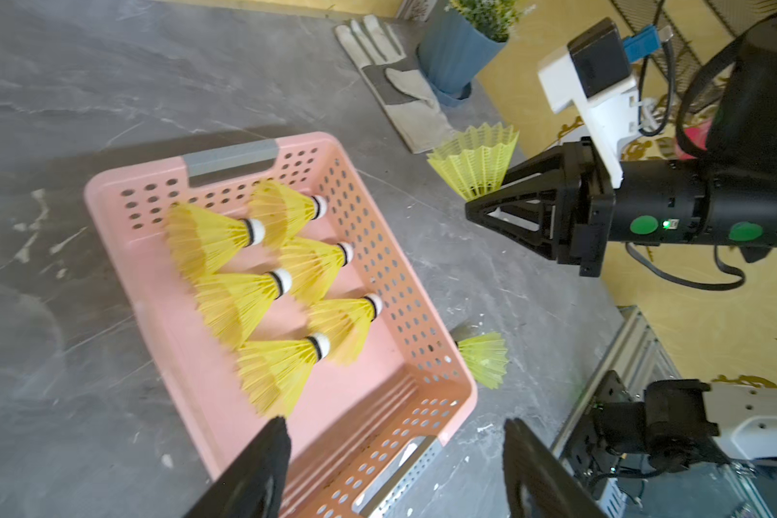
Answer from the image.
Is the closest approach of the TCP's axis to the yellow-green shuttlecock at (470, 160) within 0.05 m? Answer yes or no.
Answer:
No.
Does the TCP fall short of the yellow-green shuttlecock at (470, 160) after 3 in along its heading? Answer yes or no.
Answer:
Yes.
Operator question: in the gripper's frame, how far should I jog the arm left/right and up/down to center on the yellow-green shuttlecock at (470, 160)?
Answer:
Right: 0.061 m; up: 0.035 m.
